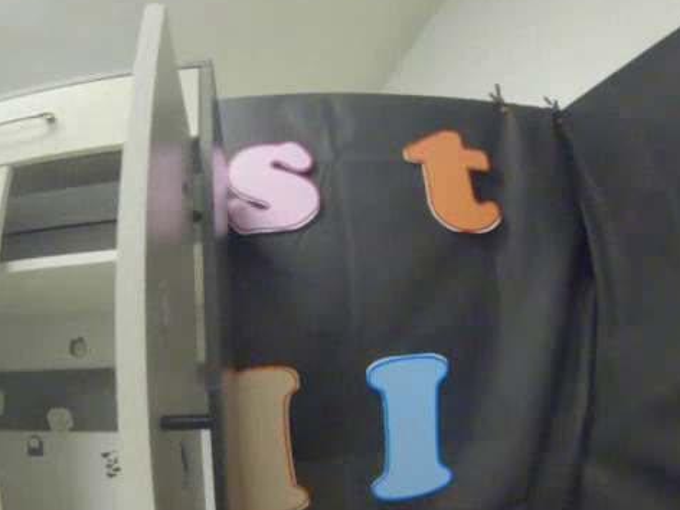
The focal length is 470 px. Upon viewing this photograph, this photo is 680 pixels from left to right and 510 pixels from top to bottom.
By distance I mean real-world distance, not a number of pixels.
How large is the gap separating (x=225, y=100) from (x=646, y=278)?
3.294 ft

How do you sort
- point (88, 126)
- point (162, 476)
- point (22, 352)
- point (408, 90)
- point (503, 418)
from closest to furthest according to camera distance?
point (162, 476)
point (88, 126)
point (22, 352)
point (503, 418)
point (408, 90)

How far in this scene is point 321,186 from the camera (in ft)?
3.070

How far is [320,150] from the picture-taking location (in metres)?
0.975

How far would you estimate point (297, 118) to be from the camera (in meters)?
1.014

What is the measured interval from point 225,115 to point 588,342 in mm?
970

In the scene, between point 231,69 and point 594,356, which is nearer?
point 594,356

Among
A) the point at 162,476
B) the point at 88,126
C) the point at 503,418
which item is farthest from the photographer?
the point at 503,418

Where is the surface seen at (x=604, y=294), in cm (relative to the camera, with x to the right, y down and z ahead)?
(58.4, 6.3, 89.7)

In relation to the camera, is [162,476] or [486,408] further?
[486,408]

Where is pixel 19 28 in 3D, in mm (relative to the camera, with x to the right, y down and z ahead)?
(-1359, -1336, 1539)

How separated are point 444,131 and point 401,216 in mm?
298

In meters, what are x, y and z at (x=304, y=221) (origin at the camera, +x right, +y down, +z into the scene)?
(-0.066, -0.075, 0.894)

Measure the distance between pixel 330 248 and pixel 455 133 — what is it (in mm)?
467

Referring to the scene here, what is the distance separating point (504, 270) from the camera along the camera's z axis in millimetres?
941

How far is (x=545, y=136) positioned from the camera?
108.2cm

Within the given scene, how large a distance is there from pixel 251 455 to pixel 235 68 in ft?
7.040

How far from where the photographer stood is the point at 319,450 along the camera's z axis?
0.755 meters

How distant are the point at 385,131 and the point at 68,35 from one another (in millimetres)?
1733

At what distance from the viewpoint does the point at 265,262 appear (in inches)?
33.55

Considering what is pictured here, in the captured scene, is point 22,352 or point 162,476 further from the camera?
point 22,352

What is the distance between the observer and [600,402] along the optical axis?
2.713 feet

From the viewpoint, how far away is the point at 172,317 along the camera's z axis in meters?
0.285
